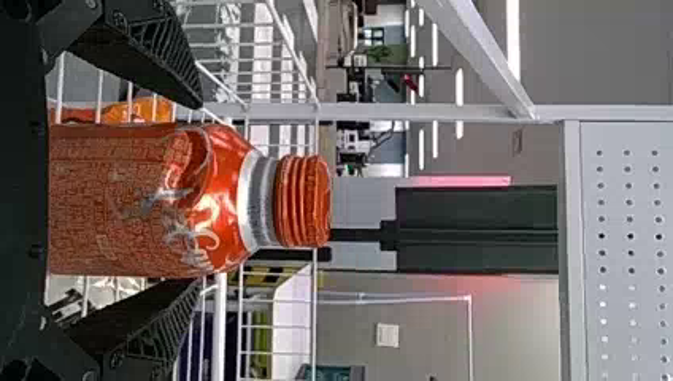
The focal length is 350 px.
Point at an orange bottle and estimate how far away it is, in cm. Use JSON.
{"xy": [172, 199], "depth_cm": 11.6}
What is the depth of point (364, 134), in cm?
844.7
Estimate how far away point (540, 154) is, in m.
3.156
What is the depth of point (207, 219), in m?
0.119
